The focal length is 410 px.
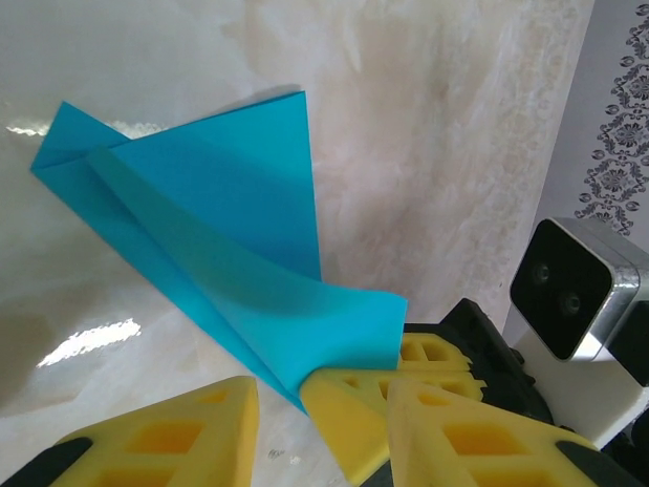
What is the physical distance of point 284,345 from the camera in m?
0.128

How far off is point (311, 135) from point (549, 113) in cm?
40.4

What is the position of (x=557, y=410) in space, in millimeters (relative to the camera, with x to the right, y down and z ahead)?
(90, 64, 158)

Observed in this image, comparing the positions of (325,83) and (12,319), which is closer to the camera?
(12,319)

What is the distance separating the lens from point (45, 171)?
0.080m

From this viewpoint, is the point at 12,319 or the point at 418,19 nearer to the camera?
the point at 12,319

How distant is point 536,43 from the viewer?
32.9 centimetres

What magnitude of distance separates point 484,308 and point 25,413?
1.420 feet

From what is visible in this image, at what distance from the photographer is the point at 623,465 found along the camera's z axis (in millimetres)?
174

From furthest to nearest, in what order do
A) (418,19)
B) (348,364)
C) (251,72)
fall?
(418,19)
(348,364)
(251,72)

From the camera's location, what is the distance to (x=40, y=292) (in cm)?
8.6

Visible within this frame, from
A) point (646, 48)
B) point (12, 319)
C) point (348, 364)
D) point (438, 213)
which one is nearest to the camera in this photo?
point (12, 319)

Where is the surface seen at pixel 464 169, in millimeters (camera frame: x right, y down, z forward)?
(93, -49, 275)

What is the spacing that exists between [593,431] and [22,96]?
0.194 metres

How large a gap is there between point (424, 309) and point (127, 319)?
218 mm

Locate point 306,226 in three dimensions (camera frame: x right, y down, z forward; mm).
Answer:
(-7, -6, 151)

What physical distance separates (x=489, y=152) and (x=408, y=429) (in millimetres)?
277

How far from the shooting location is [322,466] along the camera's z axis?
0.221m

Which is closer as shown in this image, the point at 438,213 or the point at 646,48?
the point at 438,213

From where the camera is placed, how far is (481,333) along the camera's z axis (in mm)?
172

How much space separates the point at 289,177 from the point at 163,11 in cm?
6.0

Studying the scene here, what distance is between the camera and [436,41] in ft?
0.636

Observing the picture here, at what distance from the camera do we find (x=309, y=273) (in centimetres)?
16.1
